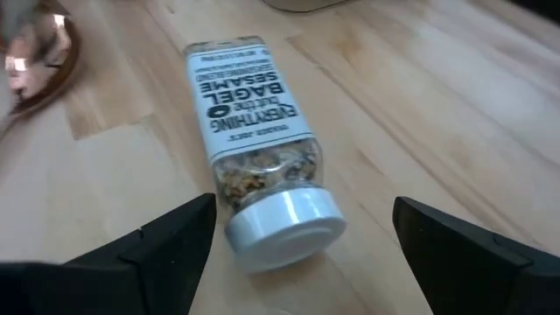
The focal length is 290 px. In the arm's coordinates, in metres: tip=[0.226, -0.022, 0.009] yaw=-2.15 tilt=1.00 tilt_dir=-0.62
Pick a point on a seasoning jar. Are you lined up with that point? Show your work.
Seasoning jar: pixel (254, 166)
Going straight down, the gripper lands at: (307, 207)
Error right in the picture ≈ -0.021 m
Error up in the picture ≈ 0.008 m
Picture right, in the arm's axes = (cos(yaw), sin(yaw)) = (cos(-2.15), sin(-2.15)) = (-0.547, -0.837)
Picture up, in the arm's axes = (-sin(yaw), cos(yaw)) = (0.837, -0.547)
Move = error right × picture right + error up × picture up = -0.021 × (-0.547, -0.837) + 0.008 × (0.837, -0.547) = (0.018, 0.013) m
New position = tip + move = (0.226, -0.022) + (0.018, 0.013) = (0.244, -0.009) m
Length of the move = √(0.018² + 0.013²) = 0.022 m
Lined up (within 0.02 m)? 0.022 ≥ 0.02, so no
